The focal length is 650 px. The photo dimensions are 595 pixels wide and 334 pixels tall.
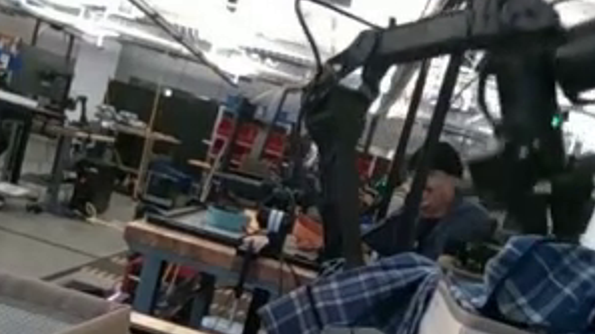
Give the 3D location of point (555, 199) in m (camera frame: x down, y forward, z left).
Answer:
(0.031, 0.601, -0.239)

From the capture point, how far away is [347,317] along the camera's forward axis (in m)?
0.717

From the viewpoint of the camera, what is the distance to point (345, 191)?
0.796 m

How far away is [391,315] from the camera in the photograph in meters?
0.697

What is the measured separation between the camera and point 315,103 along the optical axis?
831 millimetres

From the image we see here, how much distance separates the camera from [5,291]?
0.216 meters

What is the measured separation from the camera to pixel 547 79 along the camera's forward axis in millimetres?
637

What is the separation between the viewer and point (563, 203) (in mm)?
599

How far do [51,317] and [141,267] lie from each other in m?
1.932

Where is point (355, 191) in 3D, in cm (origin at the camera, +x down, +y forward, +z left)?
(3.1, 80.4, -7.1)

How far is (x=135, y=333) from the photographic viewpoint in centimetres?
83.8

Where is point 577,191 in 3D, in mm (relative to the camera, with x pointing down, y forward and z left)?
(23, 595, -257)

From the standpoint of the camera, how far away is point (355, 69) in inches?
32.57
